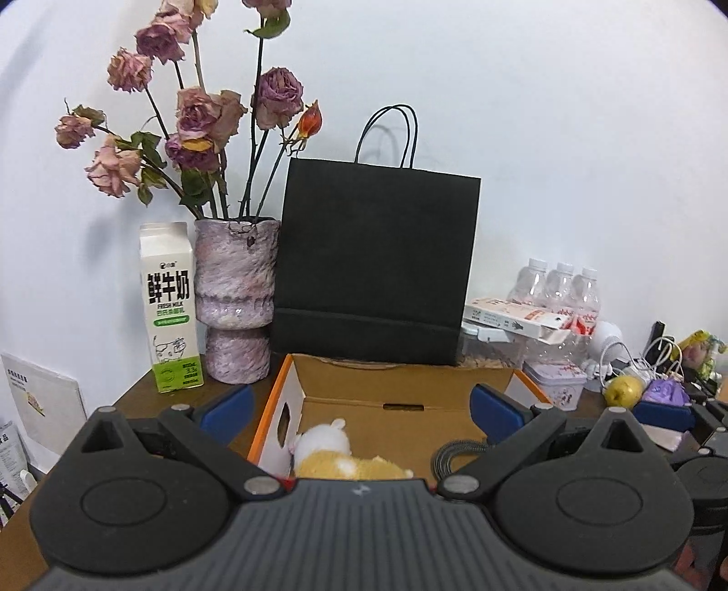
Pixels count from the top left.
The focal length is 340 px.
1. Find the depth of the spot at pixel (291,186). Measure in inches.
16.3
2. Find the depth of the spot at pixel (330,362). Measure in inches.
17.5
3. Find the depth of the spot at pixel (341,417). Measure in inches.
17.0
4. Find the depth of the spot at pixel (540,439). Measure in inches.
2.9
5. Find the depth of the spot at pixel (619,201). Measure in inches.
20.3
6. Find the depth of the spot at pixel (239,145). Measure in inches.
19.4
